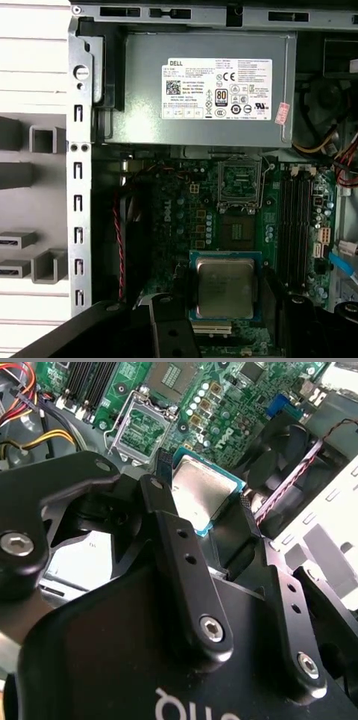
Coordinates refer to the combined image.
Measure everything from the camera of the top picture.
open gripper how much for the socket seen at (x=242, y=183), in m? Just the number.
0.051
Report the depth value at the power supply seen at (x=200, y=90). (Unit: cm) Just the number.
20.8
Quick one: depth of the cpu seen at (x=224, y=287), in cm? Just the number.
15.4
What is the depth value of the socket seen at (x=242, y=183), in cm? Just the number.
35.4
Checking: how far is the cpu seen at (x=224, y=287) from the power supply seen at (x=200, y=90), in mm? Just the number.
133
